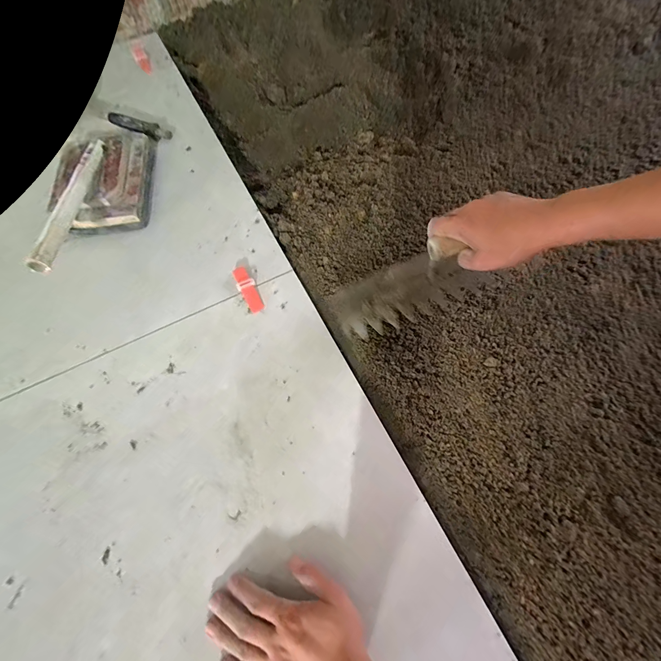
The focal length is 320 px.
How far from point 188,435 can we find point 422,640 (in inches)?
14.44

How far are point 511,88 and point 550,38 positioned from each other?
18.5cm

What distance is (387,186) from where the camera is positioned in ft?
2.024

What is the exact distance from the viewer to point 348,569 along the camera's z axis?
36.6 cm

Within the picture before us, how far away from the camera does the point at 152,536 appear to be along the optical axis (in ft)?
1.289

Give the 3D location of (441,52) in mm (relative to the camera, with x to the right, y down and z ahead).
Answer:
(266, -666, 756)

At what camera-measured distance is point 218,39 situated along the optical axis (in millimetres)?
847

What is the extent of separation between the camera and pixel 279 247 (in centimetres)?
56.8

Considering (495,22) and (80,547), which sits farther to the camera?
(495,22)

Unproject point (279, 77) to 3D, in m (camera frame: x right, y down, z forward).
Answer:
(-0.132, -0.656, 0.815)

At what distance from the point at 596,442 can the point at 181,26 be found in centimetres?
131.0

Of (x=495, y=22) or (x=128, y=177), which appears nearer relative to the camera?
(x=128, y=177)

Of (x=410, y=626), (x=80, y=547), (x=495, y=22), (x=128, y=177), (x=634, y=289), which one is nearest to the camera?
(x=410, y=626)

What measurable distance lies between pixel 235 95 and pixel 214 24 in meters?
0.265

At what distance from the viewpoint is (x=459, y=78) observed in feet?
2.404

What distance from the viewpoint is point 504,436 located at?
42.8 centimetres

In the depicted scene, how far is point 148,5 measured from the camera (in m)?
0.810

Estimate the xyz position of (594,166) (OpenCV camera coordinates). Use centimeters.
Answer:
(52.0, -32.3, 62.0)

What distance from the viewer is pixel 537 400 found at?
0.447 metres

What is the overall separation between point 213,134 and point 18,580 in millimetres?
800

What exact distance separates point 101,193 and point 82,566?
0.558 m

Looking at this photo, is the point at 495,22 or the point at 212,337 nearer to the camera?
the point at 212,337

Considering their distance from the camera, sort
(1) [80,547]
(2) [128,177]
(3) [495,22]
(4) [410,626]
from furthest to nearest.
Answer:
1. (3) [495,22]
2. (2) [128,177]
3. (1) [80,547]
4. (4) [410,626]
